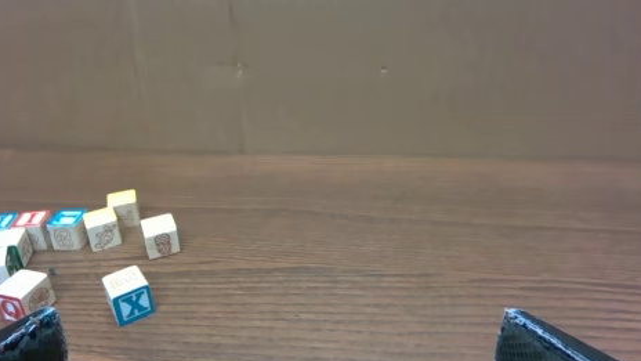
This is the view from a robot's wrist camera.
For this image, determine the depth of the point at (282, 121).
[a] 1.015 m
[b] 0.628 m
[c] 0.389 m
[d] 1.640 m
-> b
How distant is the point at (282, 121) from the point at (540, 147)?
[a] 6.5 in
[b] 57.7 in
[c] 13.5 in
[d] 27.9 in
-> c
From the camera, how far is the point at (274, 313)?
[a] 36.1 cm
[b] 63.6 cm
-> a
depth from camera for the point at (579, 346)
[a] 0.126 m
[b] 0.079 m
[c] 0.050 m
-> b
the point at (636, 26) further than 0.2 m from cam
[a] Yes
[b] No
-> a
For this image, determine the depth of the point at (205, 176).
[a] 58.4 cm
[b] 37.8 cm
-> a
